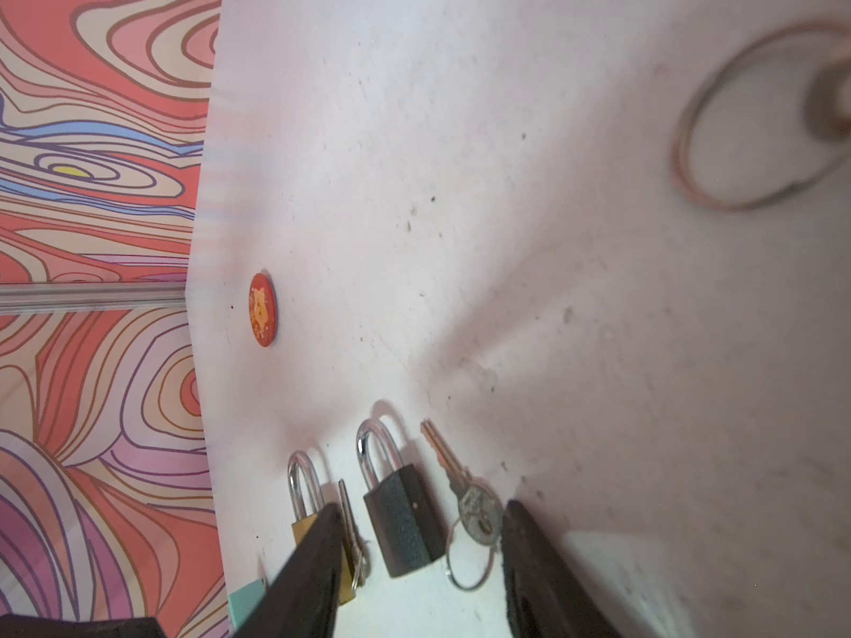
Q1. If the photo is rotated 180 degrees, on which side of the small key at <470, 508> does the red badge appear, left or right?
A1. right

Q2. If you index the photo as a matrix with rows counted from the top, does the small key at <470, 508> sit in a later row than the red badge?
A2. yes

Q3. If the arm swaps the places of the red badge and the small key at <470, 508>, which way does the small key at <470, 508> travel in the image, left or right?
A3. left

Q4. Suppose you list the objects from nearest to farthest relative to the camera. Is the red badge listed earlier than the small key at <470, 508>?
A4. no

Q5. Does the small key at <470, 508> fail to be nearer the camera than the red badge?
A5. no

